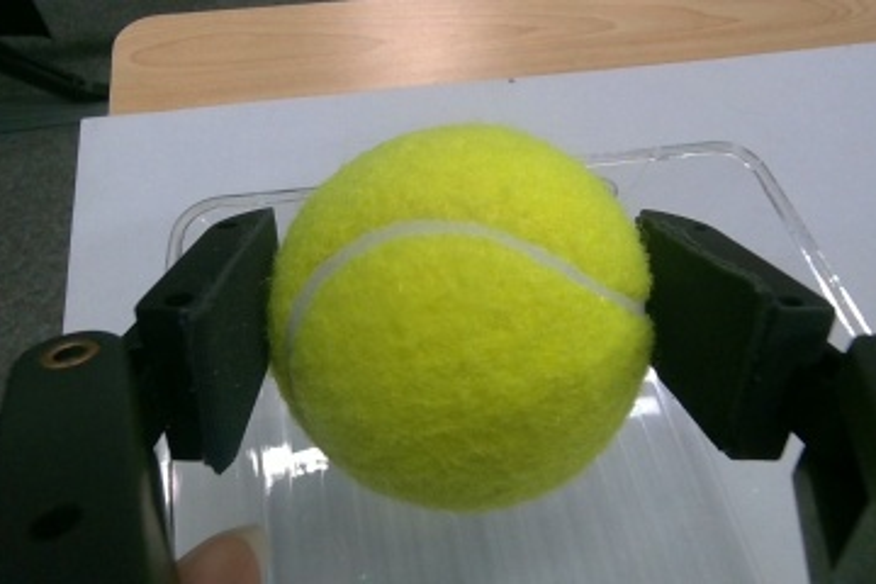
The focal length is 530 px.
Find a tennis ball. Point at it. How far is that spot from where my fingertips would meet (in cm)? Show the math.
Where the fingertips would meet: pixel (444, 269), depth ≈ 10.8 cm
Tennis ball: pixel (461, 334), depth ≈ 8.0 cm
Forward = object depth - fingertip depth = 8.0 - 10.8 = -2.8 cm
Right of the fingertips ≈ 0.1 cm
Down from the fingertips ≈ 1.1 cm
Distance = √(forward² + right² + down²) = √((-2.8)² + 0.1² + 1.1²) = 3.0 cm
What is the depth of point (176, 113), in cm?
24.6
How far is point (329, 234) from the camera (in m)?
0.089
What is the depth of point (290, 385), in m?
0.095
